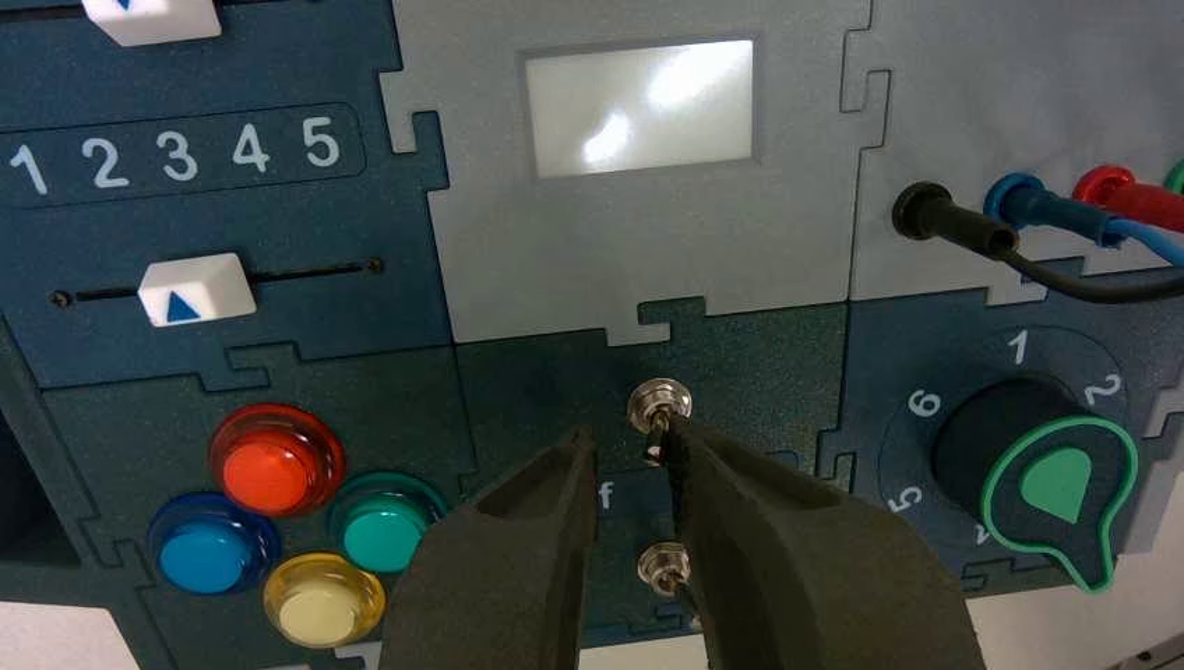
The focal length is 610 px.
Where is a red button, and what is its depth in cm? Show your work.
Pixel: (277, 457)
Opposite edges: (210, 459), (344, 459)
Apparent size = 344 - 210 = 134 px
Physical size ≈ 3.2 cm
Distance = focal length * physical size / apparent size = 610 * 3.2 / 134 = 14.6 cm
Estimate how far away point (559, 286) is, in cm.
14.7
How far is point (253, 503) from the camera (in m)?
0.152
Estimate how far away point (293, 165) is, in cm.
13.1
